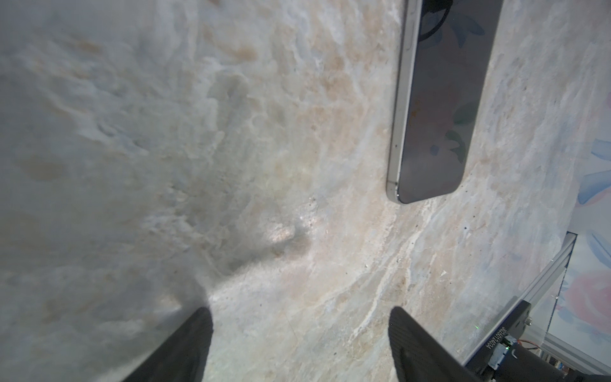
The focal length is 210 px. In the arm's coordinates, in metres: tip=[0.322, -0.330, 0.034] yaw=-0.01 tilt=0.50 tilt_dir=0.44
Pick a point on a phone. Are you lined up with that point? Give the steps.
Phone: pixel (450, 28)
Going straight down, the gripper lands at: (279, 288)
Offset right in the picture ≈ 0.094 m
Offset up in the picture ≈ 0.125 m
Picture right, in the arm's axes = (cos(yaw), sin(yaw)) = (cos(-0.01), sin(-0.01)) = (1.000, -0.010)
Picture up, in the arm's axes = (-sin(yaw), cos(yaw)) = (0.010, 1.000)
Move = offset right · picture right + offset up · picture up = 0.094 · (1.000, -0.010) + 0.125 · (0.010, 1.000) = (0.095, 0.124) m
New position = tip + move = (0.322, -0.330) + (0.095, 0.124) = (0.417, -0.206) m
Distance to move = √(0.095² + 0.124²) = 0.156 m
Lined up (within 0.02 m)? 0.156 ≥ 0.02, so no
